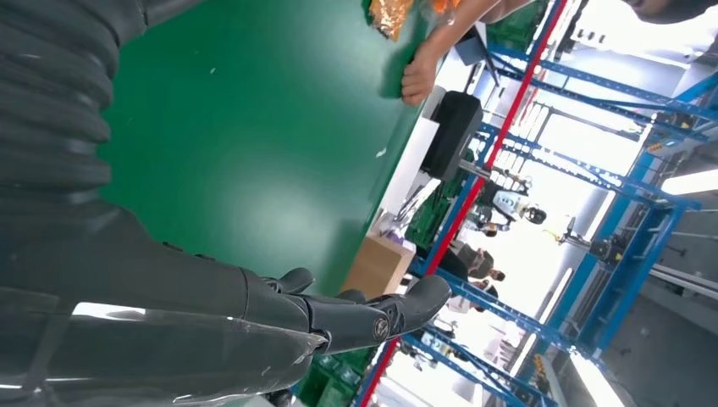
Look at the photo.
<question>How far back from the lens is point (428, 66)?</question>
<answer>roughly 680 millimetres</answer>
